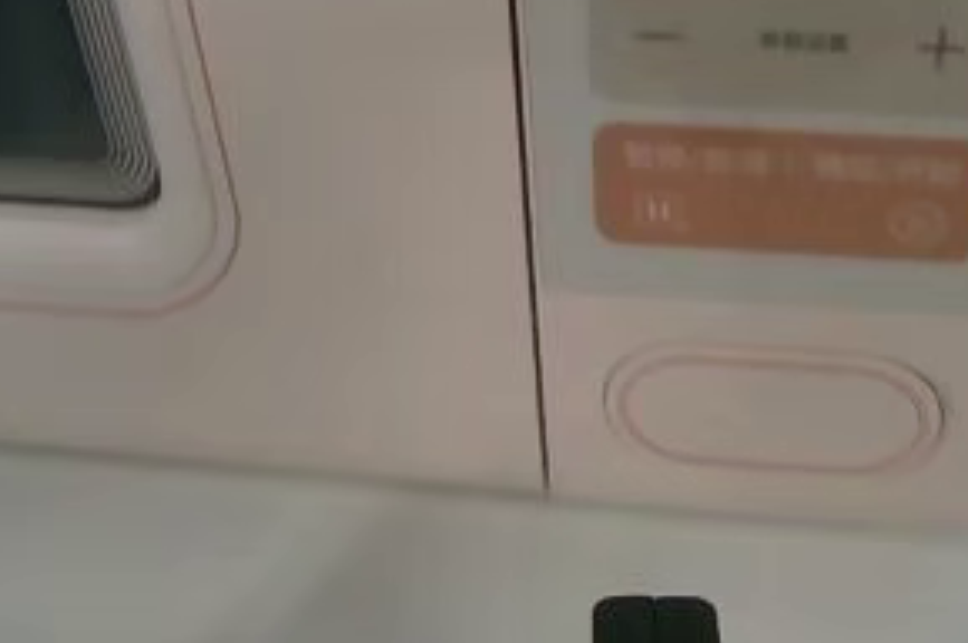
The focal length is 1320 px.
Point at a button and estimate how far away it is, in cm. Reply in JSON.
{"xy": [768, 413], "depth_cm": 22.5}
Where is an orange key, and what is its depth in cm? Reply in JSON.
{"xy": [795, 192], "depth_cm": 19.7}
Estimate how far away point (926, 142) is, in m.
0.189
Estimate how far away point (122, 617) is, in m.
0.245
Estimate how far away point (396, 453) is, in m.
0.247
